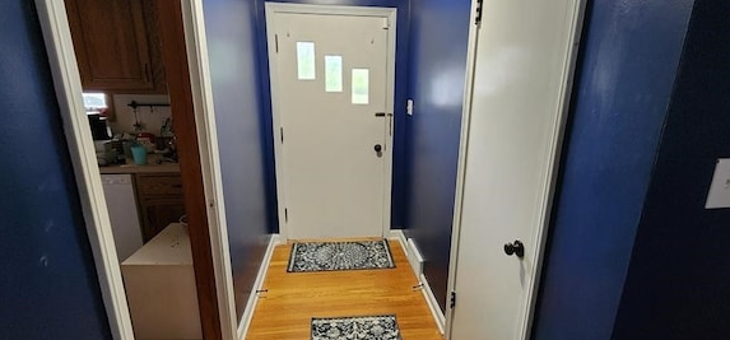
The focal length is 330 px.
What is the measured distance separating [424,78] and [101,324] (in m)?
2.10

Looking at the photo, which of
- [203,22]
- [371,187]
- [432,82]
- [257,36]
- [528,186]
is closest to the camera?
[528,186]

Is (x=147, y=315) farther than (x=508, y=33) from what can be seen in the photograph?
Yes

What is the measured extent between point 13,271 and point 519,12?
4.86 ft

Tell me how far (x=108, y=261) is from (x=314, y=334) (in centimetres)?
141

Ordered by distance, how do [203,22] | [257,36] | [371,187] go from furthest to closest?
[371,187] > [257,36] > [203,22]

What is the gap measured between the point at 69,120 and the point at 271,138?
2082mm

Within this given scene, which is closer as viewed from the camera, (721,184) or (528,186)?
(721,184)

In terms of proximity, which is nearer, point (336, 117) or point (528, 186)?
point (528, 186)

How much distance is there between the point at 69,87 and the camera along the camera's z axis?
2.26 ft

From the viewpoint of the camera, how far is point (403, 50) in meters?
2.73

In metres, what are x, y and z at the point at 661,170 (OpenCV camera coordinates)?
(0.62, 0.00, 0.69)

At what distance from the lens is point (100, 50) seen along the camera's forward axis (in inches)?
93.2

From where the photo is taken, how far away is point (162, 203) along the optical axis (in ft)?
7.97

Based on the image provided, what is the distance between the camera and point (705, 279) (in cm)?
80

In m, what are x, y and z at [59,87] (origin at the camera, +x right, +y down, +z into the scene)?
(-0.62, -0.17, 0.67)

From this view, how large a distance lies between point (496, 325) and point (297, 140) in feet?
6.62

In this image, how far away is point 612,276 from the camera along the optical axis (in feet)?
2.66

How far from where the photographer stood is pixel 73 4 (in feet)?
7.41

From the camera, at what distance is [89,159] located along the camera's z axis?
2.45ft

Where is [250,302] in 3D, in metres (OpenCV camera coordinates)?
(-0.73, 0.85, 2.11)

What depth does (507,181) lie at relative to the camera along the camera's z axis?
1.25 meters

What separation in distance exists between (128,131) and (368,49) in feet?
6.96
